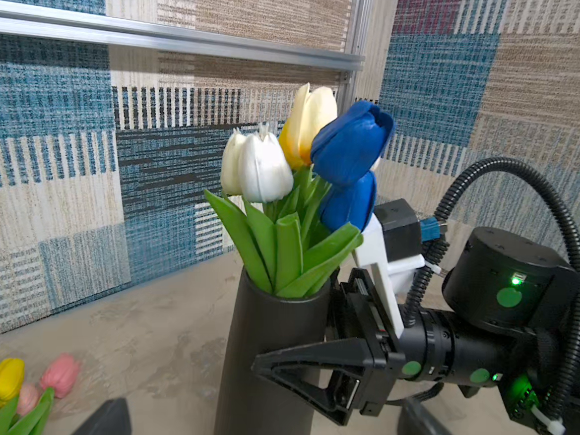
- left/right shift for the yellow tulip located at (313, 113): Right by 3.7 centimeters.
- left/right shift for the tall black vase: Right by 0.5 centimeters.
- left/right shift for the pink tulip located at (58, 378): Left by 22.8 centimeters.
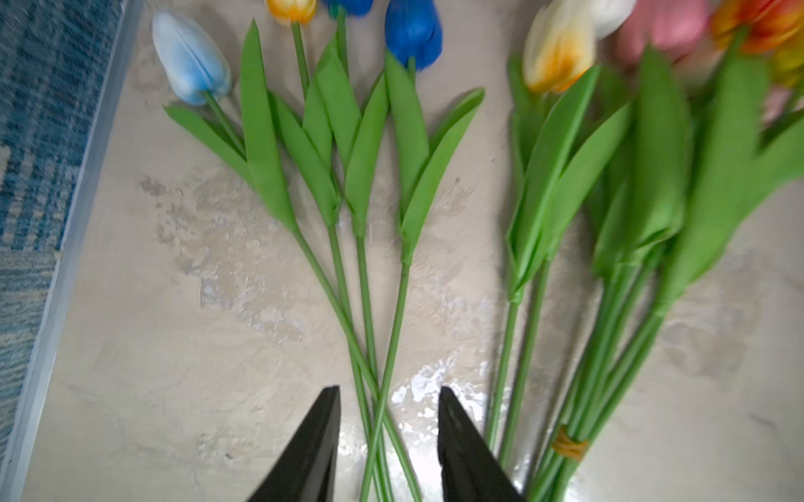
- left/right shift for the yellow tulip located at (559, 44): Right by 8.9 centimeters.
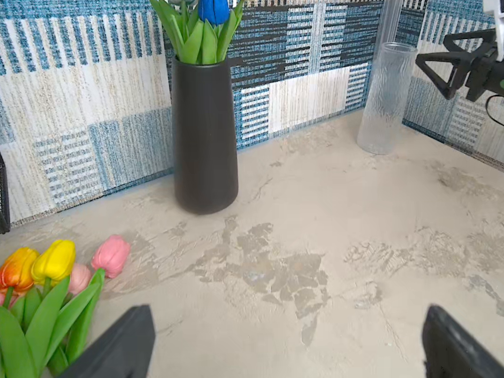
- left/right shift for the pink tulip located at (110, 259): Left by 20.0 centimeters.
